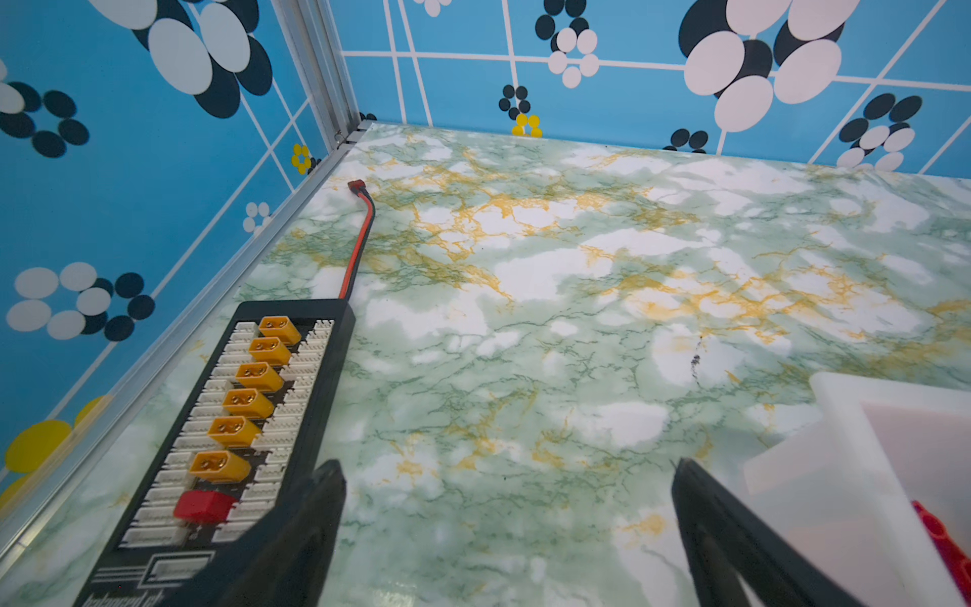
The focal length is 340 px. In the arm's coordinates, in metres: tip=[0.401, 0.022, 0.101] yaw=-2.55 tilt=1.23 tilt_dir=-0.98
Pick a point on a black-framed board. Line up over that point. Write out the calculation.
Black-framed board: pixel (236, 420)
Where the gripper would land: (498, 539)
Error right in the picture ≈ -0.127 m
Error up in the picture ≈ 0.041 m
Picture right, in the arm's axes = (cos(yaw), sin(yaw)) = (cos(-2.55), sin(-2.55)) = (-0.830, -0.558)
Picture up, in the arm's axes = (-sin(yaw), cos(yaw)) = (0.558, -0.830)
Move = error right · picture right + error up · picture up = -0.127 · (-0.830, -0.558) + 0.041 · (0.558, -0.830) = (0.128, 0.037) m
Target = tip + move = (0.401, 0.022) + (0.128, 0.037) = (0.529, 0.059) m
Distance to move = √(0.128² + 0.037²) = 0.133 m
Lined up already (within 0.02 m)? 0.133 ≥ 0.02, so no
